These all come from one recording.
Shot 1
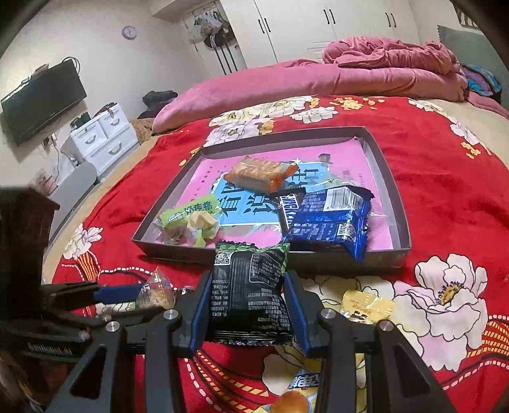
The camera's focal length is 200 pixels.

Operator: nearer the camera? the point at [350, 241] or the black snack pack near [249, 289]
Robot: black snack pack near [249, 289]
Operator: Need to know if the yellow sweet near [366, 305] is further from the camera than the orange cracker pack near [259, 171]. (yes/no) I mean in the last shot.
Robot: no
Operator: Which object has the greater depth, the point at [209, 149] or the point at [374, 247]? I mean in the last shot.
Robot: point at [209, 149]
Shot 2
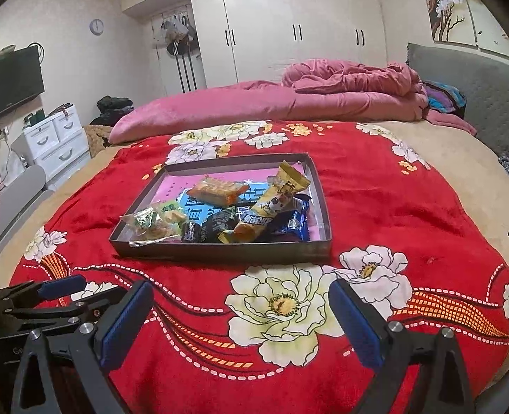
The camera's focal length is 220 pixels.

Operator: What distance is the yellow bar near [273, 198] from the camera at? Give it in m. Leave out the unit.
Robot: 0.232
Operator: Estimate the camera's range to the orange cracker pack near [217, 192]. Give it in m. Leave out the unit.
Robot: 0.328
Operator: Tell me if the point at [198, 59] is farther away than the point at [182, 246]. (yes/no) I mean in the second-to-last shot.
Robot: yes
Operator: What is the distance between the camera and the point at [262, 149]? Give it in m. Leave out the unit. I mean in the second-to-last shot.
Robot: 0.340
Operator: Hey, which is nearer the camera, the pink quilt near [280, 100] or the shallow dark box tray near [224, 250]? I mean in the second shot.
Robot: shallow dark box tray
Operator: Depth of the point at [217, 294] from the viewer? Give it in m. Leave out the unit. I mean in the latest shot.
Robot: 0.215
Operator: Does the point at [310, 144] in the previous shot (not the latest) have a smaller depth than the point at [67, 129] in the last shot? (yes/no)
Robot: yes
